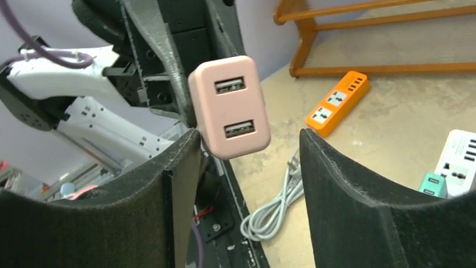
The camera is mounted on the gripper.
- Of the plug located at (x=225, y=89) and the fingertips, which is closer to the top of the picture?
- the plug located at (x=225, y=89)
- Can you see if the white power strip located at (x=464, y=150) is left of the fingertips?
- no
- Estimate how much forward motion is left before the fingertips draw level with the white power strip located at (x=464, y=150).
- roughly 6 inches
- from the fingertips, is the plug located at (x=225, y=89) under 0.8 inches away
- no
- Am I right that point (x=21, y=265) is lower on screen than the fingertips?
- yes
